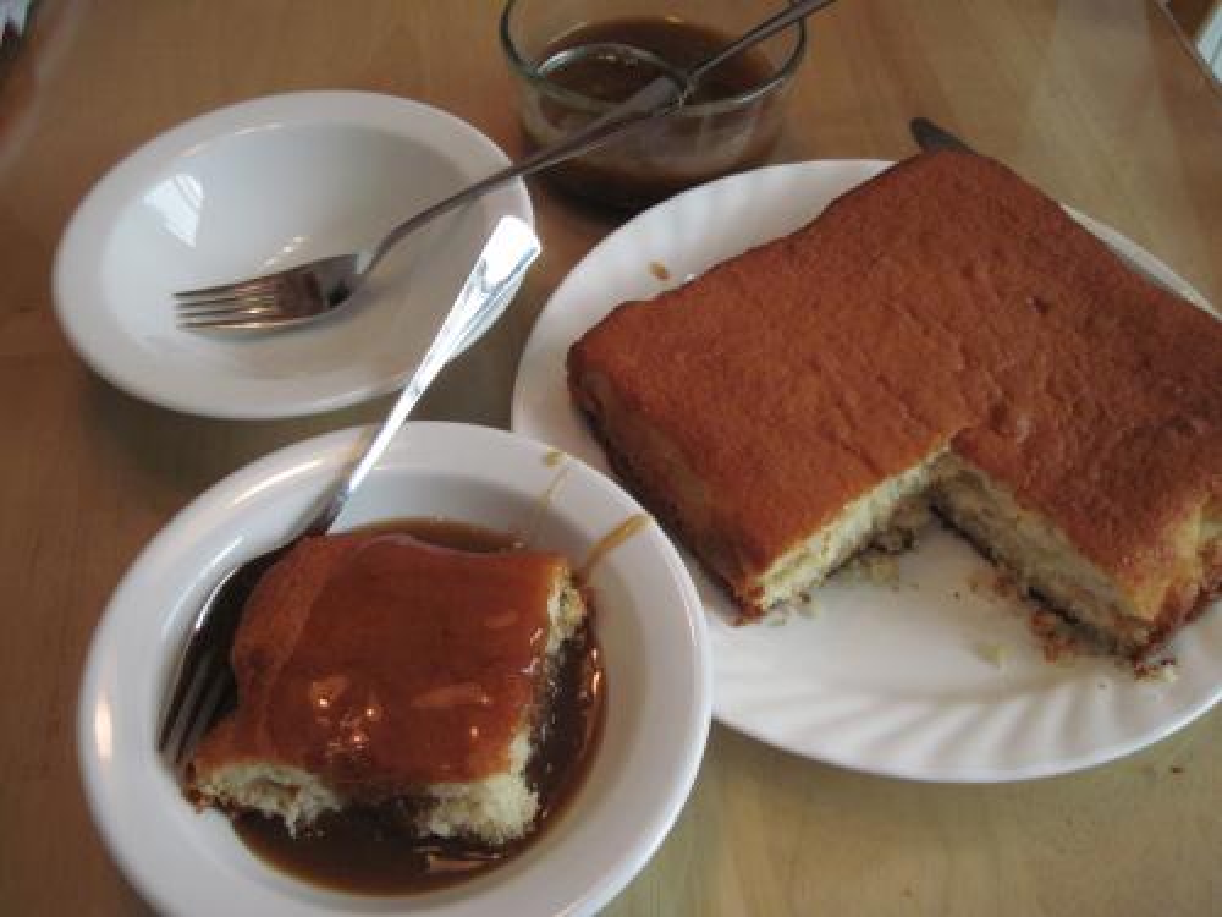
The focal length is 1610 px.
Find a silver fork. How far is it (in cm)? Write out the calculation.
Location: (240, 580)
Edges: (157, 742), (529, 228)
Size in pixels = √((529 − 157)² + (742 − 228)²) = 634 px
Actual size ≈ 16.2 cm
Depth = focal length × actual size ÷ size in pixels = 1610 × 16.2 ÷ 634 = 41.1 cm
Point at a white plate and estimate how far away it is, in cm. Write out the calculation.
Location: (274, 226)
Edges: (59, 319), (519, 182)
Size in pixels = √((519 − 59)² + (319 − 182)²) = 480 px
Actual size ≈ 16.3 cm
Depth = focal length × actual size ÷ size in pixels = 1610 × 16.3 ÷ 480 = 54.7 cm
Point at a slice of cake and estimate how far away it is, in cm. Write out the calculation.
Location: (394, 685)
Edges: (194, 759), (580, 622)
Size in pixels = √((580 − 194)² + (759 − 622)²) = 410 px
Actual size ≈ 10.0 cm
Depth = focal length × actual size ÷ size in pixels = 1610 × 10.0 ÷ 410 = 39.3 cm
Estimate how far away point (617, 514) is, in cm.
42.7
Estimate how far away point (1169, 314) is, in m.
0.506
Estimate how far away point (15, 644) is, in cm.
47.1
